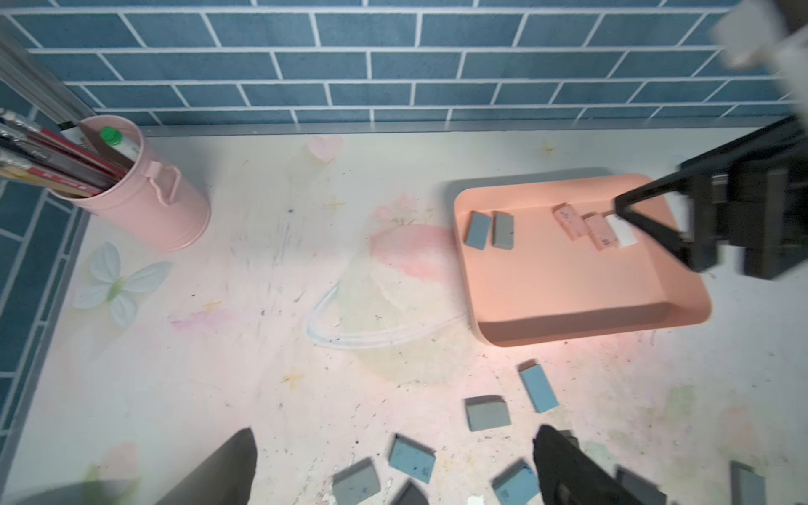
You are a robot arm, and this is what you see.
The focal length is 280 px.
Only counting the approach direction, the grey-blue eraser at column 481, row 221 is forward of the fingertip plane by 0.31 metres.
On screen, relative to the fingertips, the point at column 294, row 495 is lower.
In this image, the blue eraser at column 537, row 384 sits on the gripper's right.
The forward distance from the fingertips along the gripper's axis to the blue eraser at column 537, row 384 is 0.17 metres.
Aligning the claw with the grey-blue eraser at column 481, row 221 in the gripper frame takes 0.12 metres right and 0.03 metres down.
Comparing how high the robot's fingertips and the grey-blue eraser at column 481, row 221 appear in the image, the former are lower.
